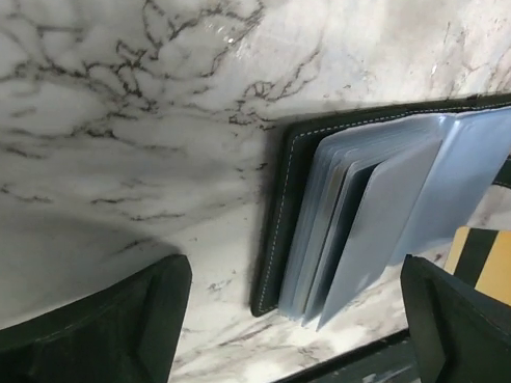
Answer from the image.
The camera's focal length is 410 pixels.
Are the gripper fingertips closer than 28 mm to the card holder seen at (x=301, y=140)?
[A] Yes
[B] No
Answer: [B] No
